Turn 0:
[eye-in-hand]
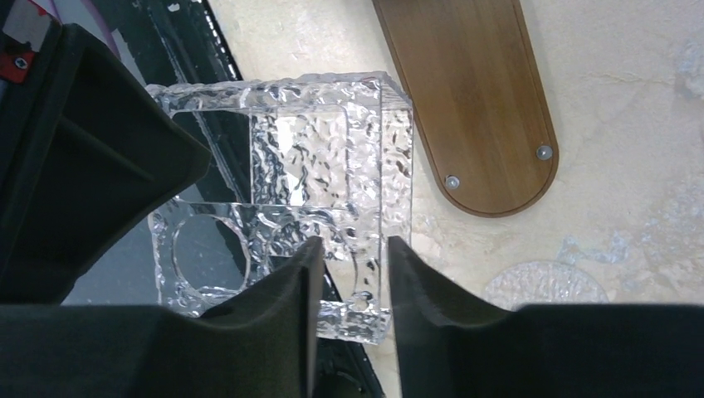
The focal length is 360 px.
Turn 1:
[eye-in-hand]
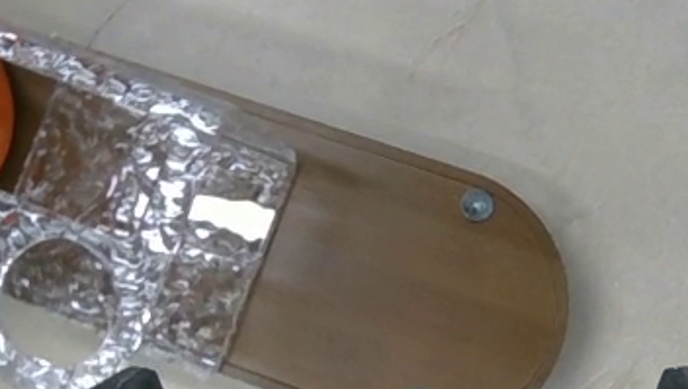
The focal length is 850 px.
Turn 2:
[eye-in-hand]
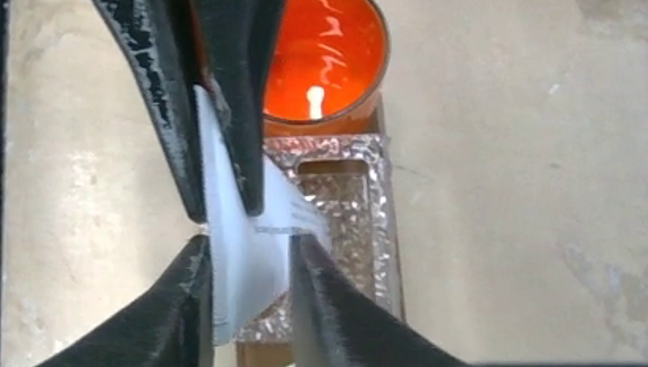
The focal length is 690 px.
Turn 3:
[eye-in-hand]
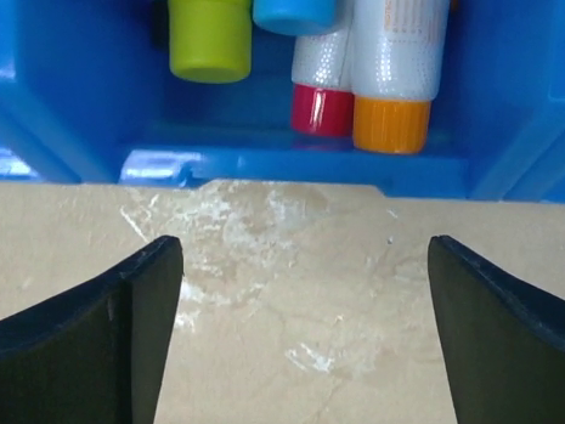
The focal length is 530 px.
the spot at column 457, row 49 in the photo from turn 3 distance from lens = 21cm
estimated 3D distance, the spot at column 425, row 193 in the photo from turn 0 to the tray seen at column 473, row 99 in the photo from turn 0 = 10cm
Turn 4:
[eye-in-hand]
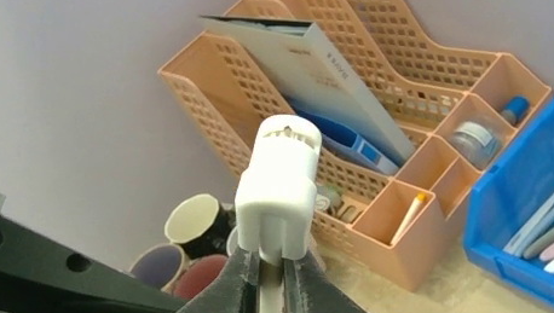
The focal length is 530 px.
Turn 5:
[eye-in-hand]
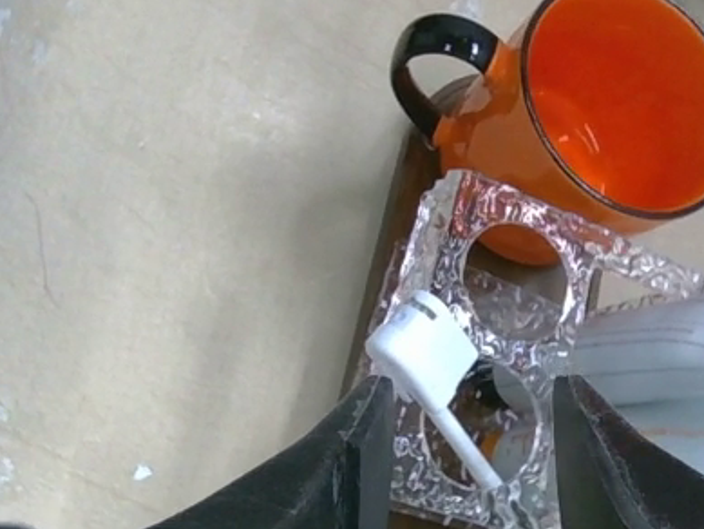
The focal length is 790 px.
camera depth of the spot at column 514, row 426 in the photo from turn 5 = 23cm
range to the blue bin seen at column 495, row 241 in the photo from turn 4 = 57cm
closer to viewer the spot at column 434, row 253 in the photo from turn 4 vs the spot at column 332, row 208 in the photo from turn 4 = the spot at column 434, row 253 in the photo from turn 4
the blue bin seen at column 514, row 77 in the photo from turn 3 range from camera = 15cm
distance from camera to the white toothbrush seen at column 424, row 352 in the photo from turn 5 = 20cm
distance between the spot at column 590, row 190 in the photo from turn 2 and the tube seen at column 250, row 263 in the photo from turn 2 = 36cm
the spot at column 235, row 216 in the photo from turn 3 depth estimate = 25cm
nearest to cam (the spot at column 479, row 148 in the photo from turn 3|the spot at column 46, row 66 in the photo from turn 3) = the spot at column 46, row 66 in the photo from turn 3
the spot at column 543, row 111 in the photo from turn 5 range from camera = 34cm
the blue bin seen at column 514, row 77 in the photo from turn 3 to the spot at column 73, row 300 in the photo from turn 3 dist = 13cm
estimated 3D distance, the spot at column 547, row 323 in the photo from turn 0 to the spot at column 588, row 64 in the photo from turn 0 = 32cm
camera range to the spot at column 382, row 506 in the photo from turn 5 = 12cm
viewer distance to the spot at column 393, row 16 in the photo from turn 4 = 79cm
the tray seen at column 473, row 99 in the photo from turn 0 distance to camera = 29cm
